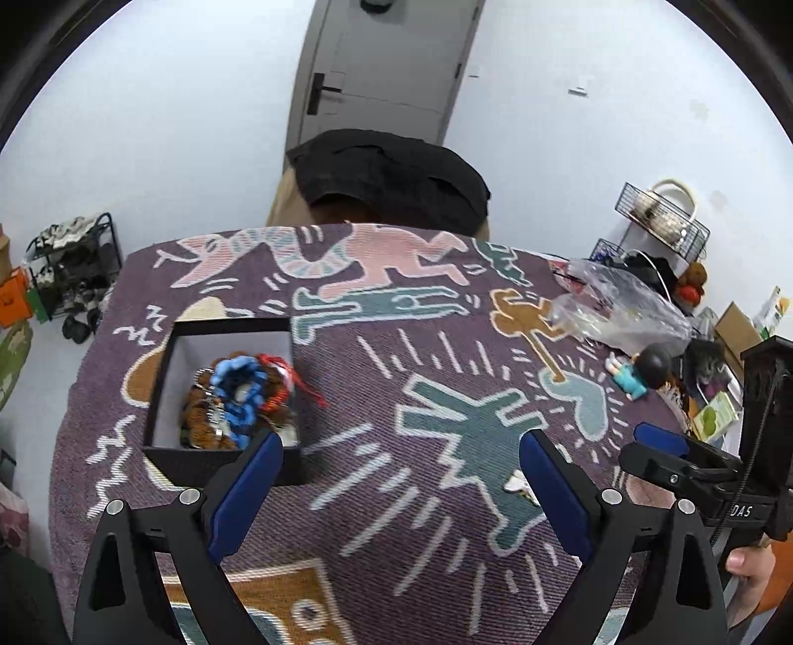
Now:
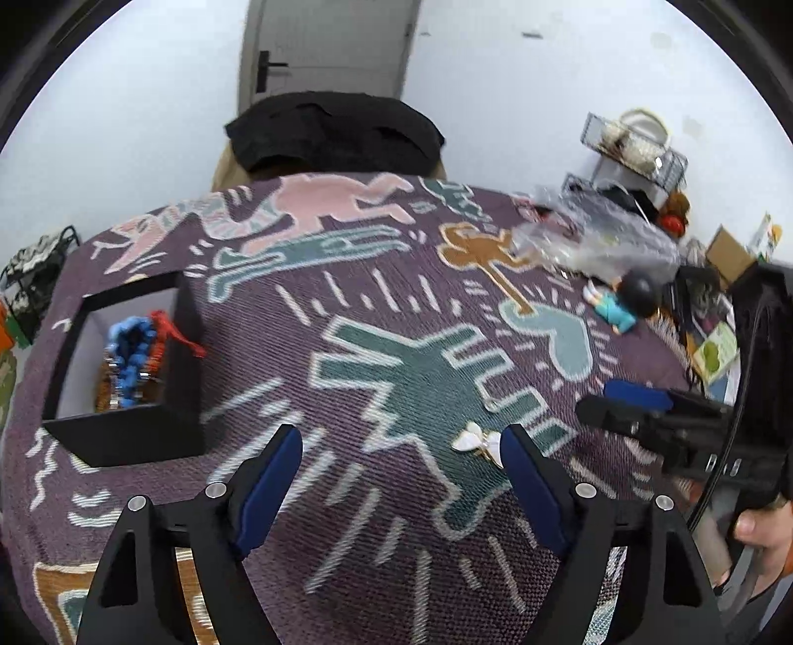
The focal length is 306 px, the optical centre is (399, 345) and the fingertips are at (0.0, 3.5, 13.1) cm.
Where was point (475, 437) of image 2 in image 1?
[520, 481]
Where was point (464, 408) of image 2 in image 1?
[512, 458]
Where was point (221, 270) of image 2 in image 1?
[302, 311]
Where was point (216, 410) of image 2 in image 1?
[315, 447]
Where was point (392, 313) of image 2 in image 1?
[457, 374]
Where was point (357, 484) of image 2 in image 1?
[435, 513]
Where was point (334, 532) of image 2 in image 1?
[417, 548]
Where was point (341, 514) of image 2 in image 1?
[423, 535]
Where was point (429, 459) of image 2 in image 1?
[487, 496]
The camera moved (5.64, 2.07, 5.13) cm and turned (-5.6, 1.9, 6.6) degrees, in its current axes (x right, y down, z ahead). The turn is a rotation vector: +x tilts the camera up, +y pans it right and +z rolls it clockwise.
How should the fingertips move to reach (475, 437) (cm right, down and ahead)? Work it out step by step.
Match in image 1: (520, 481)
Lens distortion: too large to triangulate
Depth ≈ 18.6 cm
Right of the camera ≈ 4.9 cm
Down from the camera ≈ 5.9 cm
From the fingertips = (right, down, depth) - fingertips = (4.9, 5.9, 18.6) - (0.0, 3.5, 13.1) = (4.9, 2.4, 5.5) cm
Would the fingertips close on that exact spot? no
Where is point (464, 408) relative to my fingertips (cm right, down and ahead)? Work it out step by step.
Match in image 1: (512, 458)
Lens distortion: too large to triangulate
Depth ≈ 20.7 cm
Right of the camera ≈ 4.6 cm
Down from the camera ≈ 4.4 cm
From the fingertips = (right, down, depth) - fingertips = (4.6, 4.4, 20.7) - (0.0, 3.5, 13.1) = (4.6, 0.9, 7.6) cm
Would the fingertips close on that exact spot? no
